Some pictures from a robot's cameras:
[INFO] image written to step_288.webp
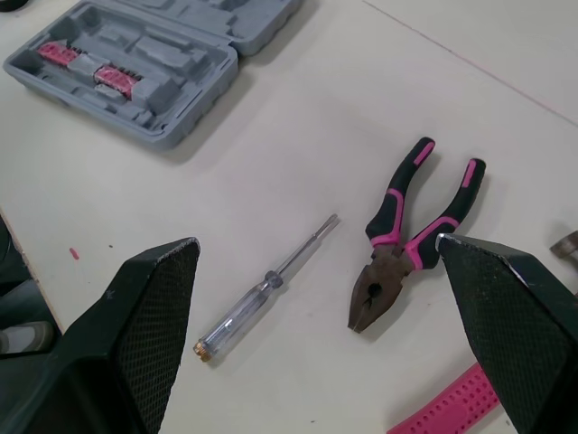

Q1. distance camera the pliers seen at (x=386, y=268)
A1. about 22.0 cm

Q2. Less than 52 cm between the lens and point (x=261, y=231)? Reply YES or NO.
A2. YES

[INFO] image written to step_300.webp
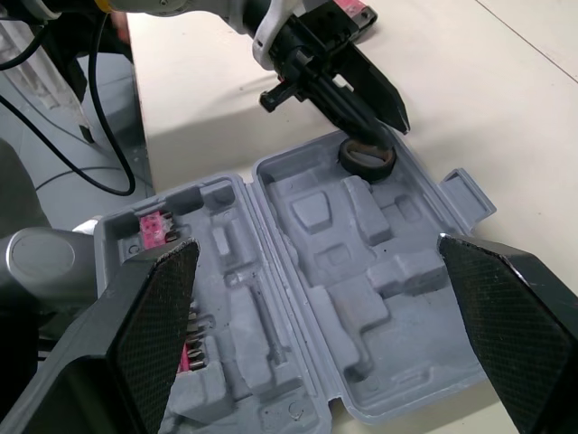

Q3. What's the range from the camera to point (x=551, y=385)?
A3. about 6.0 cm

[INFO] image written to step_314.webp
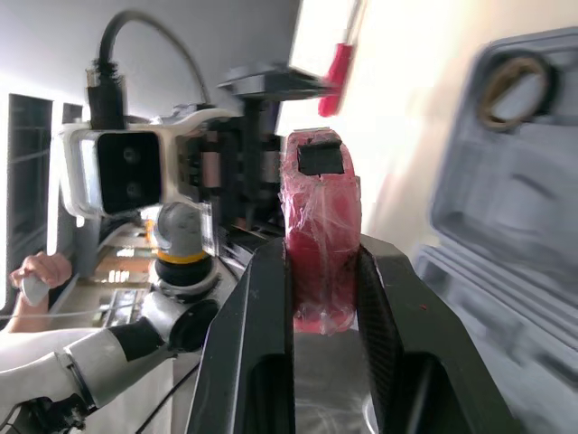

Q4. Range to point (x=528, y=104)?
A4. about 18.8 cm

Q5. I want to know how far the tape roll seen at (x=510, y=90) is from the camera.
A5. about 20.0 cm

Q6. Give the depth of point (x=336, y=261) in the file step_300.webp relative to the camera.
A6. about 24.8 cm

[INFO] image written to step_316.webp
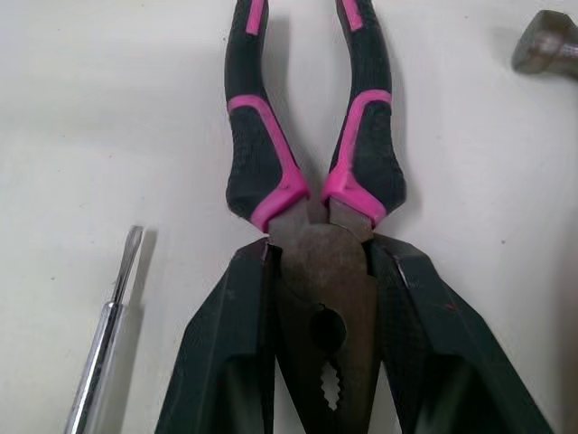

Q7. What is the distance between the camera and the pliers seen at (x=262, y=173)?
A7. about 9.4 cm

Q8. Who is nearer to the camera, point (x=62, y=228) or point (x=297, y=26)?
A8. point (x=62, y=228)

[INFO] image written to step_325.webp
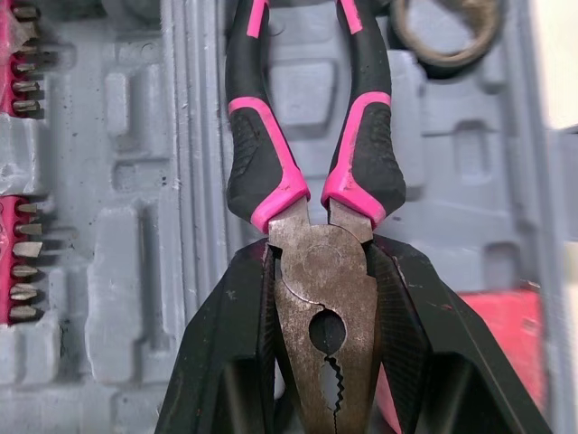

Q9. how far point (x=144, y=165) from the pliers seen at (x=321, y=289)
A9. about 9.2 cm

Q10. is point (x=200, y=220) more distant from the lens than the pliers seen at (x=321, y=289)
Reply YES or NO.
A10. YES

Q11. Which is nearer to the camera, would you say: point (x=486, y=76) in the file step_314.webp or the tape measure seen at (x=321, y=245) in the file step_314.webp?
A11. the tape measure seen at (x=321, y=245) in the file step_314.webp

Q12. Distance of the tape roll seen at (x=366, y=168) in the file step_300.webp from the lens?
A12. about 27.3 cm

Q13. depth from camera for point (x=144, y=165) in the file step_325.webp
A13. about 13.7 cm

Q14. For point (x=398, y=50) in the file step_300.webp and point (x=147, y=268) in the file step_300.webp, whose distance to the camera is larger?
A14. point (x=398, y=50) in the file step_300.webp

